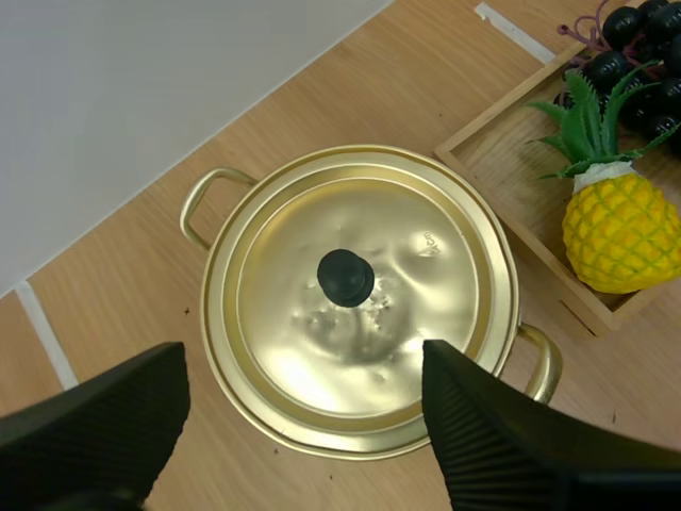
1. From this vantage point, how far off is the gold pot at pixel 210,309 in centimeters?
I'd say 23.3 cm.
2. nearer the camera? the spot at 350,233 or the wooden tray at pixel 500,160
The spot at 350,233 is nearer the lens.
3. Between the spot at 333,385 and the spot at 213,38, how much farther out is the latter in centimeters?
Something like 7.6 cm.
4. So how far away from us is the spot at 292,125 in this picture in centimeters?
I'd estimate 34.7 cm.
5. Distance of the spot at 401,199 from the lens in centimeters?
23.5 cm, roughly.
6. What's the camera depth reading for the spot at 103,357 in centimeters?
Somewhere near 31.5 cm.
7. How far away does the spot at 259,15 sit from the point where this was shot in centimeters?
29.6 cm or so.
